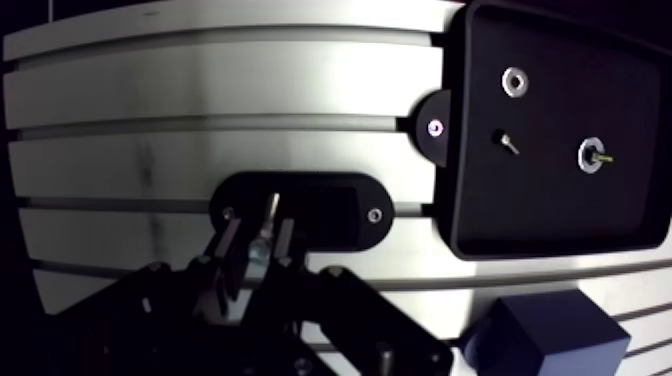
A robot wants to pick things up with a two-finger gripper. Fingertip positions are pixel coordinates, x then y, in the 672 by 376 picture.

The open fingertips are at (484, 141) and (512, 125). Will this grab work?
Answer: Yes

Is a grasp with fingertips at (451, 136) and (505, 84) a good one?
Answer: No

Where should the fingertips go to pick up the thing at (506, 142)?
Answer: [[486, 158], [520, 129]]

